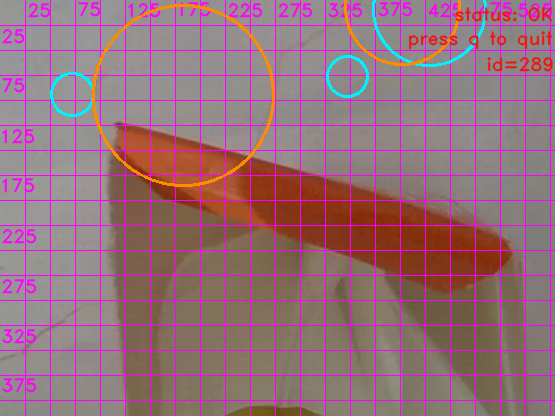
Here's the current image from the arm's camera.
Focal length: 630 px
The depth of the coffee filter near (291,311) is 8 inches.
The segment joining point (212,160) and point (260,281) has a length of 5 inches.
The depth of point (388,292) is 9 inches.
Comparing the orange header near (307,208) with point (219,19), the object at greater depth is point (219,19).
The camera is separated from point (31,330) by 8 inches.
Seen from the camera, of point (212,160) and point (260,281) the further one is point (260,281).
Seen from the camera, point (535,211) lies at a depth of 8 inches.
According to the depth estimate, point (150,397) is 8 inches from the camera.
